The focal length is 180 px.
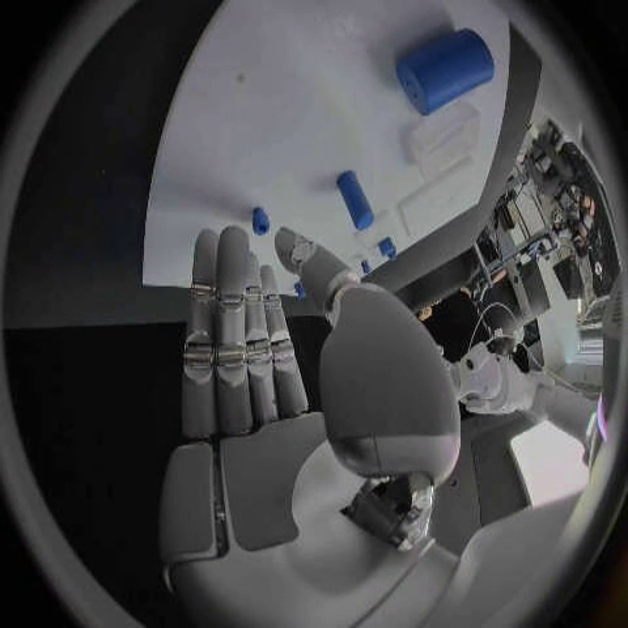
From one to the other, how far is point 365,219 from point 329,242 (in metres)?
0.111

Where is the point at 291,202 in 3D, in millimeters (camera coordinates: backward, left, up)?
(-143, 16, 79)

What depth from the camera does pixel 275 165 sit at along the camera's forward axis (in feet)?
0.349

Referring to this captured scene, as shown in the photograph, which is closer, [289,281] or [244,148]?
[244,148]

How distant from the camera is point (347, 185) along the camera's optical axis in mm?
121

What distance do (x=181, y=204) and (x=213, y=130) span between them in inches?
2.11

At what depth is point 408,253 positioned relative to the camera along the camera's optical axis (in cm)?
38.5

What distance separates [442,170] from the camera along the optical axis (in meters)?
0.148

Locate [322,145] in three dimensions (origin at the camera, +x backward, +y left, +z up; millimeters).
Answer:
(-105, -10, 97)

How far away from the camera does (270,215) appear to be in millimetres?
149

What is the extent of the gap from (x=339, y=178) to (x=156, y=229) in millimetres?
155

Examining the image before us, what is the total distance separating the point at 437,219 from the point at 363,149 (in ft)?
0.767

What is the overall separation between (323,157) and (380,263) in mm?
295

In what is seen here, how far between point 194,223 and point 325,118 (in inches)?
4.63

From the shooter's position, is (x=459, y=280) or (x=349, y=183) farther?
(x=459, y=280)

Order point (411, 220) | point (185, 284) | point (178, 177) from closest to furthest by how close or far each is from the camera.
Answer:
point (178, 177) < point (185, 284) < point (411, 220)

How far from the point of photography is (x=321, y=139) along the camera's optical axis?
3.94 inches

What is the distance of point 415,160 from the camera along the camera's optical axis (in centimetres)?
13.4

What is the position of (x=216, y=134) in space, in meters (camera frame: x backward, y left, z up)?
(-0.071, 0.052, 0.081)

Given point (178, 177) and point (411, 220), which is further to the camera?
point (411, 220)

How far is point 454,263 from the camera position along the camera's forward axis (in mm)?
1064

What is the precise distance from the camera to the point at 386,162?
5.29 inches

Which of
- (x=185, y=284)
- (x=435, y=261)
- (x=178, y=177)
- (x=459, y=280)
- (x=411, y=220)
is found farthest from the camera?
(x=459, y=280)
